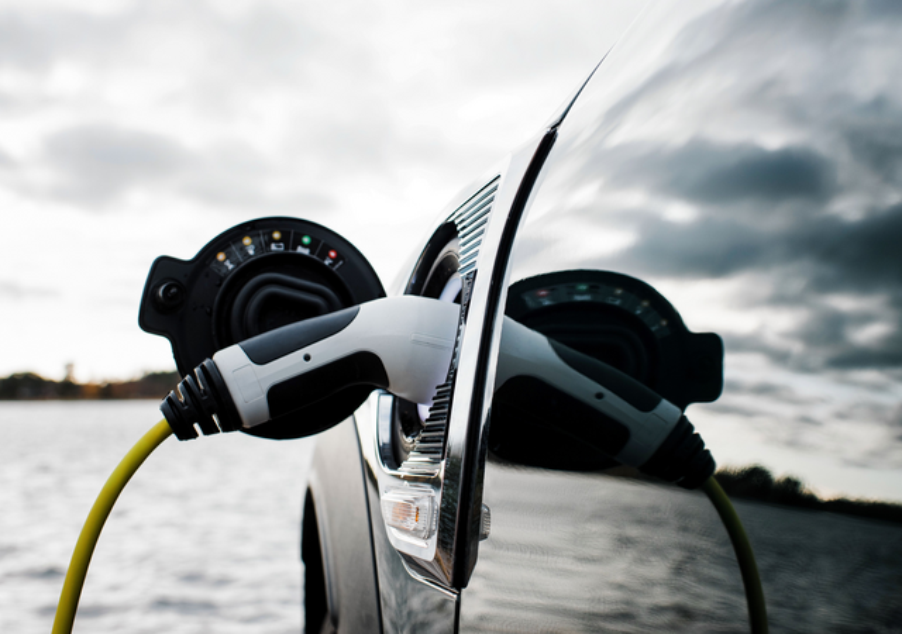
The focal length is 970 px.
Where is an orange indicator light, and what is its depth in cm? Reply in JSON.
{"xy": [409, 512], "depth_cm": 60.0}
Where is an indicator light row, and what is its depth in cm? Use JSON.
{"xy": [274, 245], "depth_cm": 79.3}
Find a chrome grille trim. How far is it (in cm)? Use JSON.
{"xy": [468, 261], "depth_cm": 62.1}
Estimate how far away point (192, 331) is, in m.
0.791
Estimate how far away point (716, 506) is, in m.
0.423
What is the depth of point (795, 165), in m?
0.419
